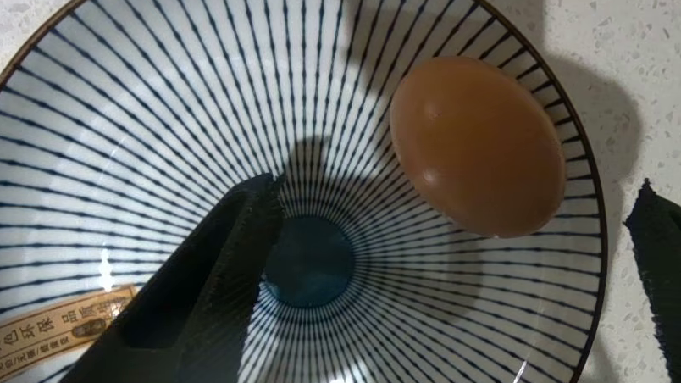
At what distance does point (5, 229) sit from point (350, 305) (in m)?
0.099

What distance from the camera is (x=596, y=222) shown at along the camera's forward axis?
6.41 inches

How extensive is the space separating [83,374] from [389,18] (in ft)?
0.414

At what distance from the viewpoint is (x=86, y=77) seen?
0.156 m

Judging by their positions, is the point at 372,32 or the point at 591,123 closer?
the point at 372,32

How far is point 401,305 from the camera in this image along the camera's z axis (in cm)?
17.8

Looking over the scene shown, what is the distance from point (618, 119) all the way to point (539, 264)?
0.067 meters

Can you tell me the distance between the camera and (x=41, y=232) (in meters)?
0.163

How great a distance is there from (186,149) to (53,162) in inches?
1.38

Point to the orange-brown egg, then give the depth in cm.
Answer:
[478, 146], 14.7 cm

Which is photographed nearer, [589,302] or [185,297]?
[185,297]

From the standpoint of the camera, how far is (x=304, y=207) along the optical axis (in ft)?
0.582

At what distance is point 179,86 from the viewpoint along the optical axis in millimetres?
165

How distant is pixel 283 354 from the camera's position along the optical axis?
17.6 cm

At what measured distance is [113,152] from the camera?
16.5cm

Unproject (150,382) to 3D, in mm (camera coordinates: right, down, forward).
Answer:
(-25, 25, 74)

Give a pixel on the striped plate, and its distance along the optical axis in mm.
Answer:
[113, 133], 164 mm

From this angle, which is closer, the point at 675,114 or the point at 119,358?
the point at 119,358

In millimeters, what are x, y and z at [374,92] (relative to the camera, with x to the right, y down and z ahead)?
(11, -31, 174)
